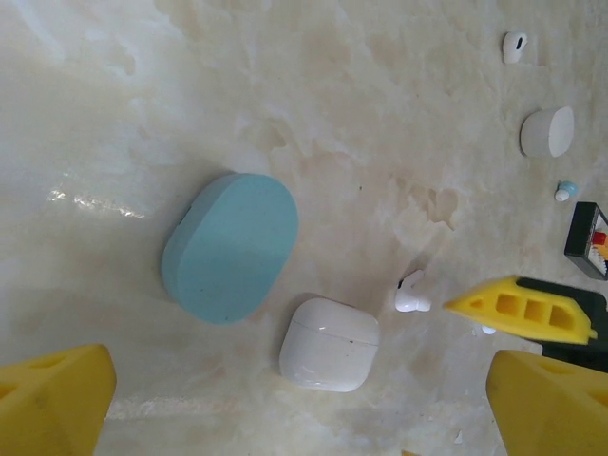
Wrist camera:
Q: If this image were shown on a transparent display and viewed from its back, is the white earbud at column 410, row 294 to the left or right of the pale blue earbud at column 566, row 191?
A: Right.
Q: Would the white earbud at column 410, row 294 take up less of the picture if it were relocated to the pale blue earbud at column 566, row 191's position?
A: Yes.
